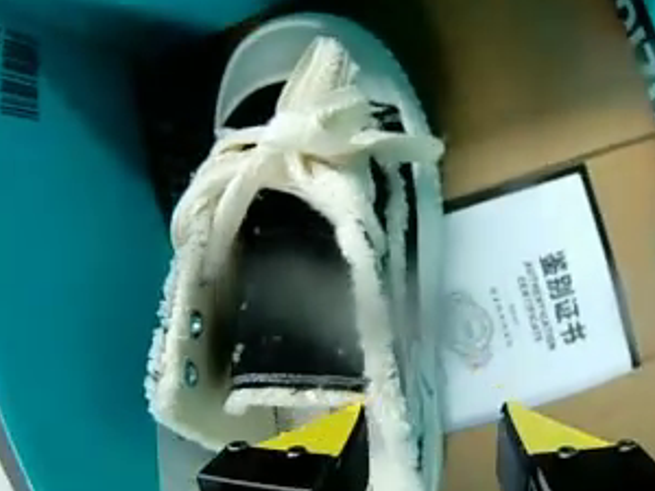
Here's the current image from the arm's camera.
Query: Depth estimate for the point at <463, 212>, please. Use millimeters.
Result: 217 mm
Query: In this photo, does the point at <485, 60> lie less than 100 mm from the point the shot was taken from?
Result: no
Query: Any idea how far the point at <68, 27> is from the point at <68, 22>, in millimeters?
Result: 3 mm
Query: How far do you reckon the point at <485, 60> is from the point at <103, 123>, in millimeters?
Result: 191 mm
Query: In this picture, how far from the camera is the point at <599, 411>, in millimeters?
Result: 196 mm
Query: Estimate the distance from the camera to the point at <68, 22>. Use millimeters.
Result: 180 mm
